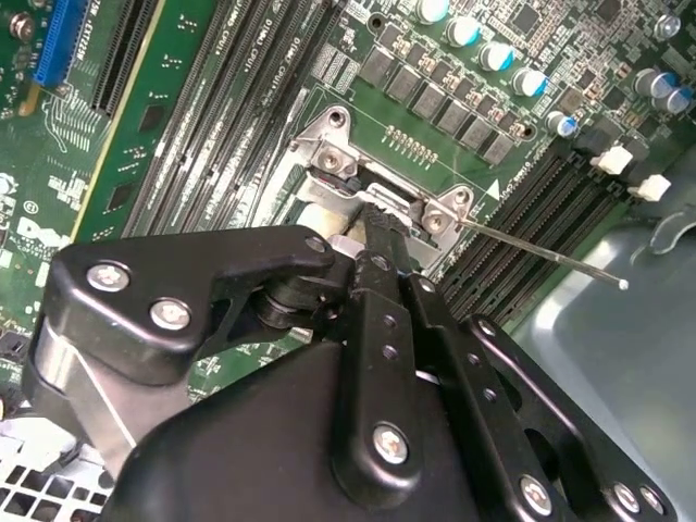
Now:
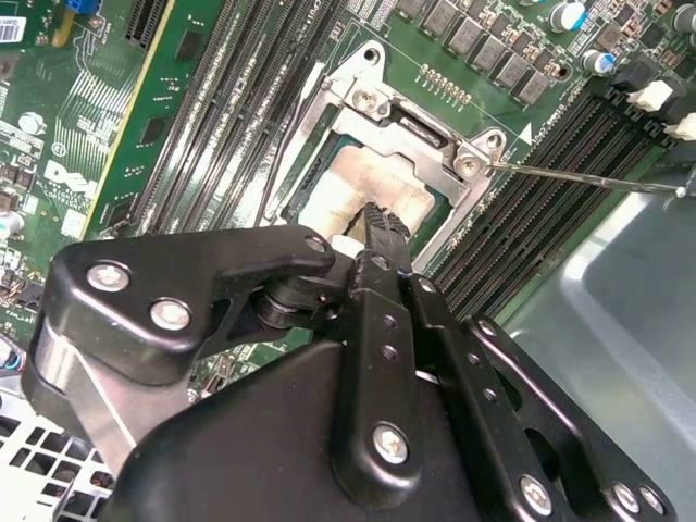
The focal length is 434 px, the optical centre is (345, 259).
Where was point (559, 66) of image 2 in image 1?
[524, 127]
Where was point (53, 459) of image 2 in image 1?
[33, 498]
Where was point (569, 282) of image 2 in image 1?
[540, 331]
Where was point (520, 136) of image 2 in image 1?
[488, 192]
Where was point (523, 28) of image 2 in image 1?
[487, 92]
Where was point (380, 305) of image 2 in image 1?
on the gripper
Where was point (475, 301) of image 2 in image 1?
hidden
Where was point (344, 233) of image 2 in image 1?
hidden
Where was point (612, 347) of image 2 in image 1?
[577, 403]
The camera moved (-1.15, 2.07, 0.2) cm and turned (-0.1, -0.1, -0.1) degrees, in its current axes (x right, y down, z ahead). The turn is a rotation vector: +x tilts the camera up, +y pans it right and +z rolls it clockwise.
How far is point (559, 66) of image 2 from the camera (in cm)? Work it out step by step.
Same point in image 1: (524, 127)
Lens distortion: small
With the camera's turn undone = (524, 127) rotated by (0.1, 0.1, 0.1) degrees = (525, 126)
Disparity in y = 126 − 66 = 60 px
Pixels from centre = 126 − 259 = -133 px
Depth = (focal length × move down − pixels from centre × move ahead) / disparity = (434 × 2.07 − (-133) × 0.2) / 60 = (898.38 − (-26.6)) / 60 = 924.98 / 60 = 15.4 cm
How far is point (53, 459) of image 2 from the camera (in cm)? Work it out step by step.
Same point in image 1: (33, 498)
Lens distortion: small
With the camera's turn undone = (33, 498) rotated by (0.1, 0.1, 0.1) degrees = (34, 496)
Disparity in y = 496 − 459 = 37 px
Pixels from centre = 496 − 259 = 237 px
Depth = (focal length × move down − pixels from centre × move ahead) / disparity = (434 × 2.07 − 237 × 0.2) / 37 = (898.38 − 47.4) / 37 = 850.98 / 37 = 23.0 cm
